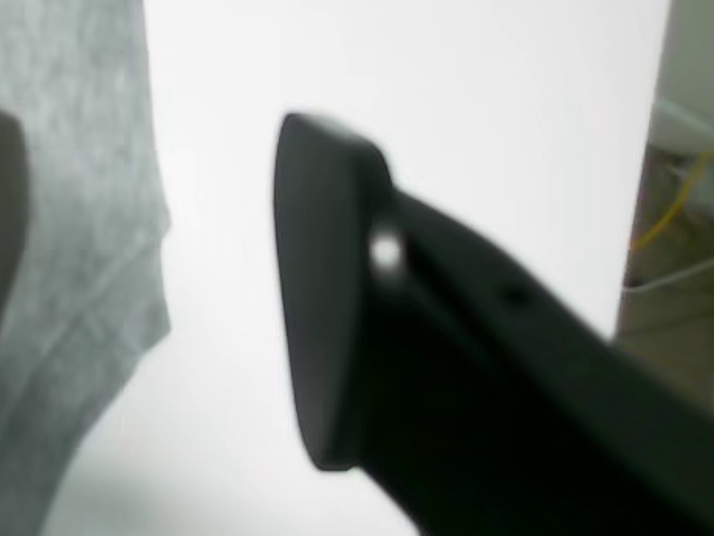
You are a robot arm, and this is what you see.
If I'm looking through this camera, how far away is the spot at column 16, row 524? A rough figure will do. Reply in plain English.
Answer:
The spot at column 16, row 524 lies at roughly 8 in from the camera.
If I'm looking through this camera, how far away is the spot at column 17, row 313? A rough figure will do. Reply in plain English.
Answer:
The spot at column 17, row 313 lies at roughly 8 in from the camera.
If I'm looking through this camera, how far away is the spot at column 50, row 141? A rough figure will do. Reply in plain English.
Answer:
The spot at column 50, row 141 lies at roughly 8 in from the camera.
